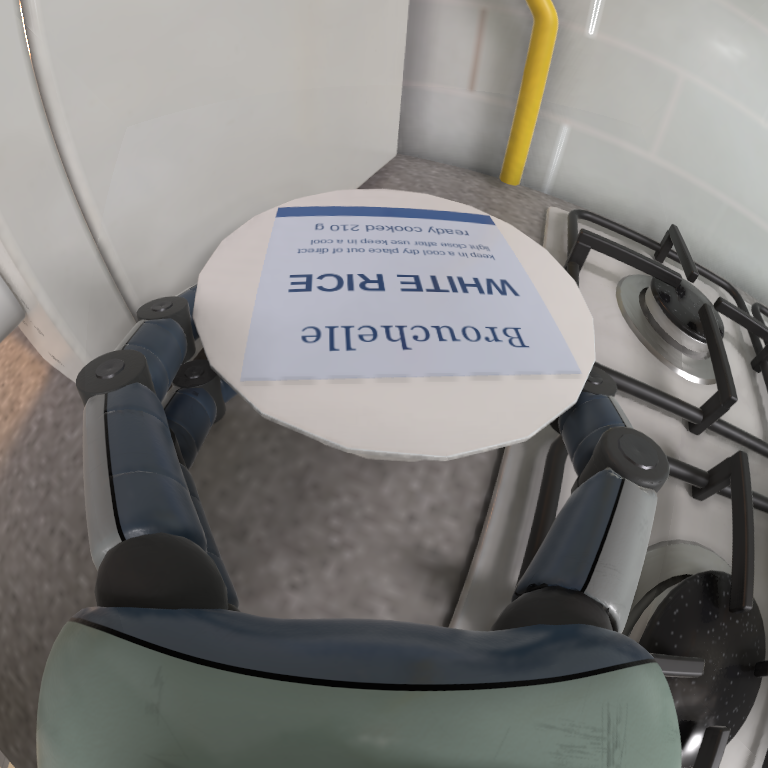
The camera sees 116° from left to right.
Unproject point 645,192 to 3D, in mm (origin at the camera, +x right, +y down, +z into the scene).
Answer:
(279, -205, 303)

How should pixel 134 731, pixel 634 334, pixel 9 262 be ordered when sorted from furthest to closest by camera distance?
pixel 634 334 → pixel 9 262 → pixel 134 731

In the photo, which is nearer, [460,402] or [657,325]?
[460,402]

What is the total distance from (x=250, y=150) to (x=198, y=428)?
146 millimetres

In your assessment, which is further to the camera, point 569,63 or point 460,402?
point 569,63

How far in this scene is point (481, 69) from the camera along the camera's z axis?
27.9cm

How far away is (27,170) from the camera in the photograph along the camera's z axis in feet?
0.212

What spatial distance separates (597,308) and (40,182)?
0.311 meters

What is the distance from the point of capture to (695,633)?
97mm

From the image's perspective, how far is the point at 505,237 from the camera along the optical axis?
14.4 cm

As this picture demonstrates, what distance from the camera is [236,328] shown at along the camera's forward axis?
9.7 cm

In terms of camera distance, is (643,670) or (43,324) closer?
(643,670)

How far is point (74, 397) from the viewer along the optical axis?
0.182 meters

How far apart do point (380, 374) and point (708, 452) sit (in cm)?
22.8

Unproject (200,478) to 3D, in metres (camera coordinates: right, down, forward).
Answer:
(-0.088, 0.045, 0.163)

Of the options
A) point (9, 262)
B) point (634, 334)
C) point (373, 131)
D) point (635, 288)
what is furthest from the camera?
point (373, 131)

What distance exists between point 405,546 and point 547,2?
407 millimetres

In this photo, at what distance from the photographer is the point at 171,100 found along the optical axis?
10.2cm

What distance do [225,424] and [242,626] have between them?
16.2 centimetres

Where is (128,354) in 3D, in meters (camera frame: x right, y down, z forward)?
(-0.058, -0.007, 0.073)

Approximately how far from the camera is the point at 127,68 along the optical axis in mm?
76

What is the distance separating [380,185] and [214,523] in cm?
32.3

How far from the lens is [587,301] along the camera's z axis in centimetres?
24.5
